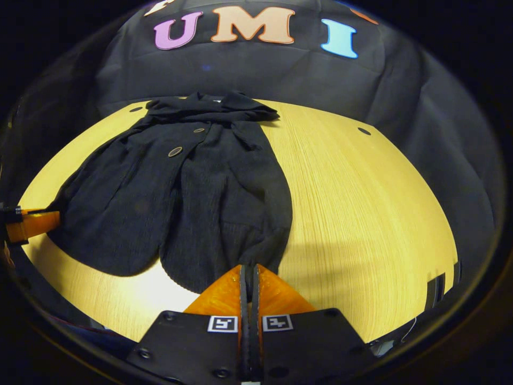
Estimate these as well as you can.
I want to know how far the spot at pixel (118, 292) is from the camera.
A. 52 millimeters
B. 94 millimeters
B. 94 millimeters

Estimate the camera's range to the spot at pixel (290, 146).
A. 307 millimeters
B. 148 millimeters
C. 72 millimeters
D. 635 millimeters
A. 307 millimeters

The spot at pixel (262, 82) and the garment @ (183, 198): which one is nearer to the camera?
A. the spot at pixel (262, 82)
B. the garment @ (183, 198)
B. the garment @ (183, 198)

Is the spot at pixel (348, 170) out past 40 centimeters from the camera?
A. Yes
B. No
B. No

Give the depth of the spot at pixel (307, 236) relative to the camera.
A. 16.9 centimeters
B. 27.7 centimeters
A. 16.9 centimeters

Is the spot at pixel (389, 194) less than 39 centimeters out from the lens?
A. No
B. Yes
B. Yes

